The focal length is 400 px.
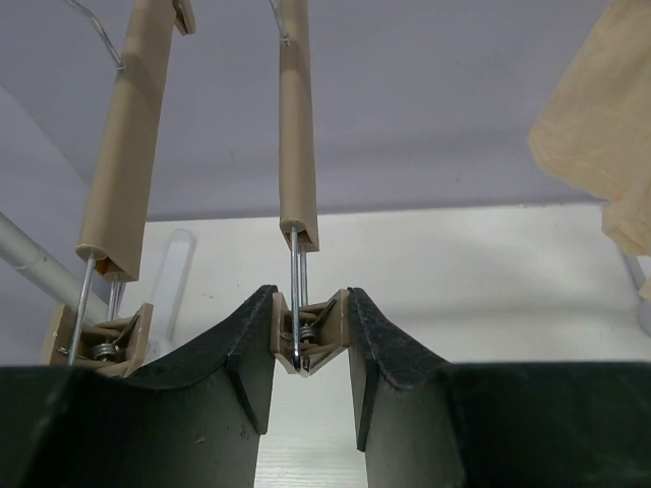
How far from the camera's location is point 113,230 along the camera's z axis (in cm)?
13.7

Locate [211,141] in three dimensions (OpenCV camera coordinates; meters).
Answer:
(-0.148, -0.136, 0.501)

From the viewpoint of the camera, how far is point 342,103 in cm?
45.6

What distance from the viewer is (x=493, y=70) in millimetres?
422

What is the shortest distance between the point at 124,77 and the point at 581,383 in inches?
7.34

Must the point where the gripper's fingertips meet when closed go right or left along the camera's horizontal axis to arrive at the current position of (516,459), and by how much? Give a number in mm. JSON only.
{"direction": "right", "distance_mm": 20}

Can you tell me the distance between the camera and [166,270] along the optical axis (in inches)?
22.12

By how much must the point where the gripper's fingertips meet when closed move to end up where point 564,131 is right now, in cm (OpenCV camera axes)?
(22.6, -12.6, 21.9)

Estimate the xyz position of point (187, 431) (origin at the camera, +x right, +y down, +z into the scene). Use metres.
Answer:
(-0.021, 0.027, 0.059)

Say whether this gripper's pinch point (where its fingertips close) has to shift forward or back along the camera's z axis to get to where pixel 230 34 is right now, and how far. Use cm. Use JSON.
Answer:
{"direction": "forward", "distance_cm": 23.7}

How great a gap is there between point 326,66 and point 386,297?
11.55 inches

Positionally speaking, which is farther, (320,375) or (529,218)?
(529,218)

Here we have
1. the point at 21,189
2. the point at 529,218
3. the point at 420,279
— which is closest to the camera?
the point at 21,189

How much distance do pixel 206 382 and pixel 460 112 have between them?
18.73 inches

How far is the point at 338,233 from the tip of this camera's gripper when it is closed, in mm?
447

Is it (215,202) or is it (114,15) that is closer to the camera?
(114,15)

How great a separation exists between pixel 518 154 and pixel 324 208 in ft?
0.92

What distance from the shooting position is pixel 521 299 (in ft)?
1.71

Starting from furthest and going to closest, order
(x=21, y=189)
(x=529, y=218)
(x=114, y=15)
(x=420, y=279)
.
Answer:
(x=529, y=218)
(x=420, y=279)
(x=21, y=189)
(x=114, y=15)

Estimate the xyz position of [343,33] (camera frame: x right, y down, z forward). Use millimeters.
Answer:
(14, -211, 386)

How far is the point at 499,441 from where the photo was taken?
3.0 cm

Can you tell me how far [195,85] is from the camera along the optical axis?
43.4 cm

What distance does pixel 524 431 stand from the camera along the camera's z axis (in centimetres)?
3.0

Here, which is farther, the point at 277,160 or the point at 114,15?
the point at 277,160

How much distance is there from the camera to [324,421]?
456 millimetres

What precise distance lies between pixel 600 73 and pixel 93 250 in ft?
1.23

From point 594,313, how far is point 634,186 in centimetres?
21.5
